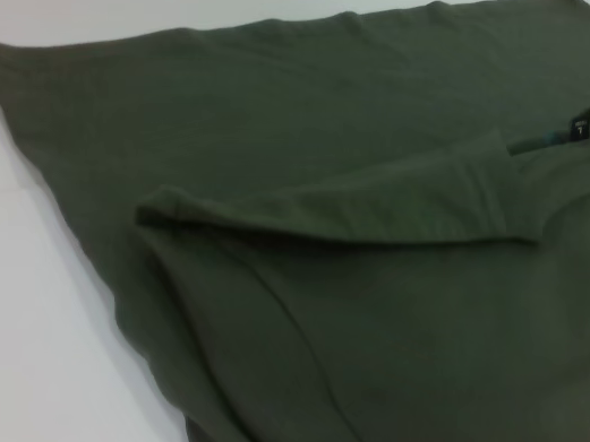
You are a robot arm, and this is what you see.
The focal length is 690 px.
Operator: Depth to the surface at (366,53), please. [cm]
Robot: 50.0 centimetres.
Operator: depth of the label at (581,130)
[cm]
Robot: 45.1 centimetres.
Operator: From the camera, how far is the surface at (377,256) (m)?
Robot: 0.328 metres.
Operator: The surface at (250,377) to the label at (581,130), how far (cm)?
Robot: 29.9 centimetres.
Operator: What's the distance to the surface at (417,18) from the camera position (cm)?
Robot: 56.2 centimetres.
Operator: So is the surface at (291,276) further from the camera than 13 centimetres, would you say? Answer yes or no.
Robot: Yes.
